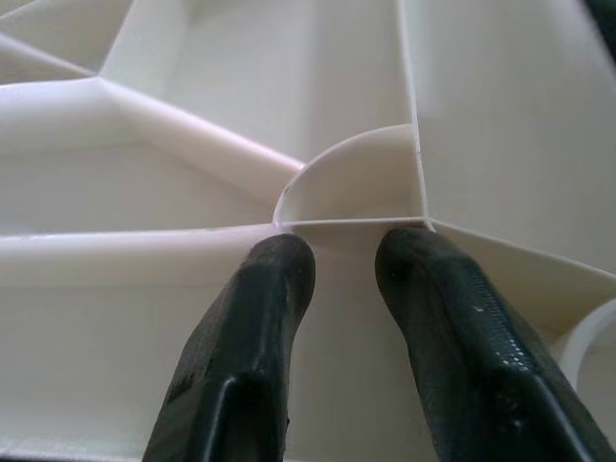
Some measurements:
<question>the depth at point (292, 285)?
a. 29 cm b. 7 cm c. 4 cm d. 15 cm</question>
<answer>b</answer>
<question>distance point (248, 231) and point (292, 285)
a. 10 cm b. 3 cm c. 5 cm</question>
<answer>b</answer>
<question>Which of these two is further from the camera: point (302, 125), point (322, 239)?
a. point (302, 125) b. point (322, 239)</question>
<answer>a</answer>
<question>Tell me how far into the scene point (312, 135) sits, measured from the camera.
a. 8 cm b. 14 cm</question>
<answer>b</answer>
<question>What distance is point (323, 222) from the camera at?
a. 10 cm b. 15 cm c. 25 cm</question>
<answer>a</answer>
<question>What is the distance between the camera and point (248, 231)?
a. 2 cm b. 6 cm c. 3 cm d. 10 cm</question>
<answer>d</answer>
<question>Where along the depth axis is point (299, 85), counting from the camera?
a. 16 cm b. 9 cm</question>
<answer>a</answer>
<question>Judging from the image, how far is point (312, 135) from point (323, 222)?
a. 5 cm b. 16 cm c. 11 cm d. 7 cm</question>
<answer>a</answer>
